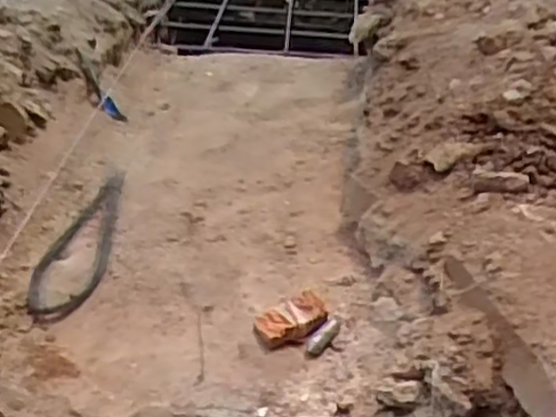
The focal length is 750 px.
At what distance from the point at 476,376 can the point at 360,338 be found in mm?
213

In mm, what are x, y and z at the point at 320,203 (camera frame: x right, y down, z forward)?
(85, -9, 1490)

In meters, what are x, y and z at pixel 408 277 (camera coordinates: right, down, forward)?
(0.198, 0.104, 1.134)

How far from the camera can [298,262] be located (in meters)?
1.302

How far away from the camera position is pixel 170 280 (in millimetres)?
1231

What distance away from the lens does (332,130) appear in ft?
5.886

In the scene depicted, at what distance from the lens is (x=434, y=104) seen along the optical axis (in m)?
1.385

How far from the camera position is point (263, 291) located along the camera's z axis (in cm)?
122.9

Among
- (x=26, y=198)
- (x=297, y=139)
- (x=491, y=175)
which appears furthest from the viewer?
(x=297, y=139)

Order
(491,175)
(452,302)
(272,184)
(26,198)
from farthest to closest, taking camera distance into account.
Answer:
(272,184) → (26,198) → (491,175) → (452,302)

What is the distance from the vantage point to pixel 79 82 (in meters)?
1.662

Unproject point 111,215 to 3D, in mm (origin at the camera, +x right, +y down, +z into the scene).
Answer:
(-310, 13, 1390)

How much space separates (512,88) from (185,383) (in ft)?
2.533

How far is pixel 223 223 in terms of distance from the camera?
4.498ft

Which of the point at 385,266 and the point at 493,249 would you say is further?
the point at 385,266

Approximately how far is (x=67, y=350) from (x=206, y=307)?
21.5cm

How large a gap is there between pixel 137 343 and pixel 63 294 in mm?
157

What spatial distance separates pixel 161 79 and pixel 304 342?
1.098 m

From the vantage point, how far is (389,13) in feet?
6.684

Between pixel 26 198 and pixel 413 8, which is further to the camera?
pixel 413 8

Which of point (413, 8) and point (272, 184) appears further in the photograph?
point (413, 8)

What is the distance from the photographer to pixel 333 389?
105.2 cm

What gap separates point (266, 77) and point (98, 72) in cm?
53.7
